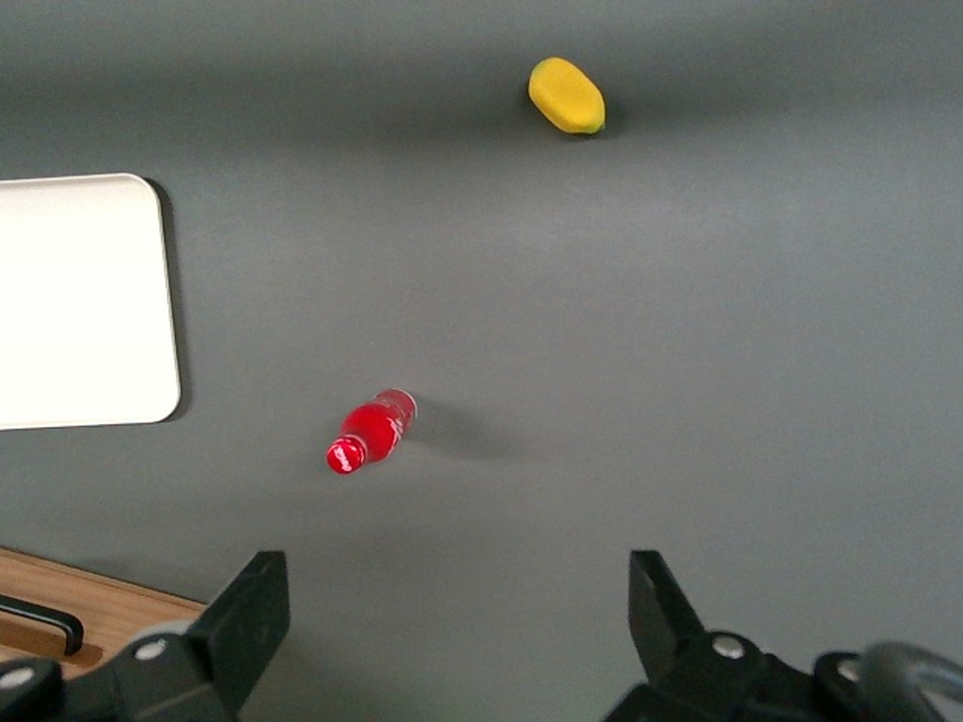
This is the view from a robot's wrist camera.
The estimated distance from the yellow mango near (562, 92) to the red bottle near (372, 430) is 34.4 centimeters.
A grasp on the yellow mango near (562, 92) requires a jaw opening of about 4.9 centimeters.
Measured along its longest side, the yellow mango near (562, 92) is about 8.3 centimeters.
